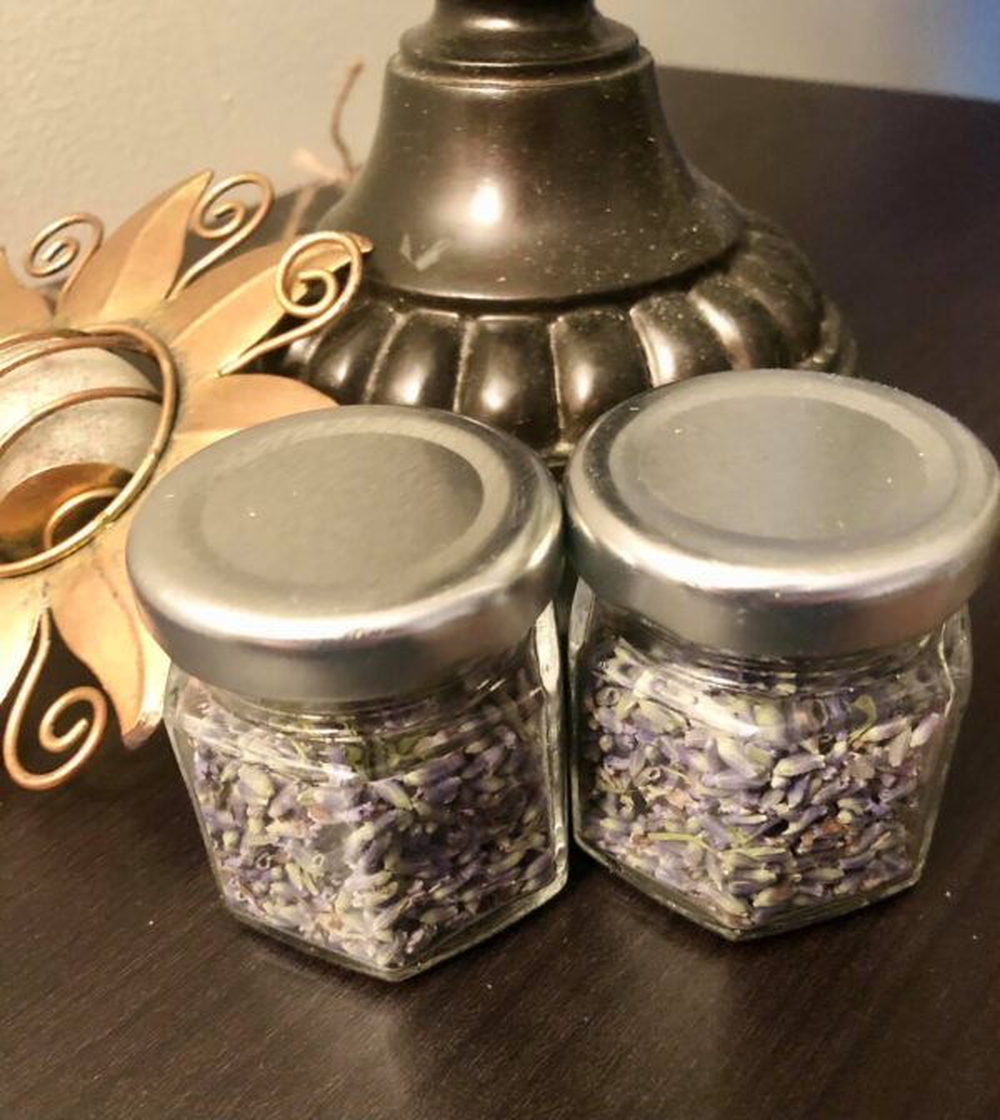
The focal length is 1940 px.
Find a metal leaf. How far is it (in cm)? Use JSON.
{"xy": [112, 634], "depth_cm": 24.6}
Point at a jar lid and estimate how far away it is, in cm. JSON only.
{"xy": [345, 552], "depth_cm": 21.1}
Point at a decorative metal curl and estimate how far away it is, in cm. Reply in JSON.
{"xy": [305, 282], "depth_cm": 26.6}
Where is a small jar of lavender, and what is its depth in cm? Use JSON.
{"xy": [364, 677], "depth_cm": 20.4}
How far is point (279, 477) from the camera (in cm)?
22.4
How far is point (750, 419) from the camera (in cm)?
22.9
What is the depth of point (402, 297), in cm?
26.1
